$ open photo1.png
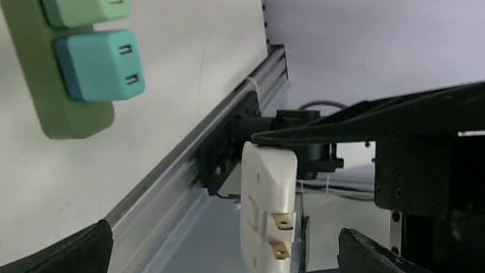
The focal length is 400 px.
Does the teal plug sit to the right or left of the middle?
Left.
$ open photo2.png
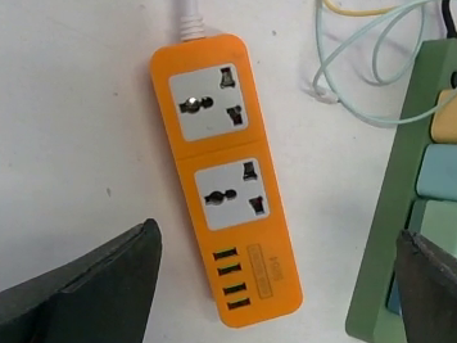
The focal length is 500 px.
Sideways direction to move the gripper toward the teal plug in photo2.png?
Right.
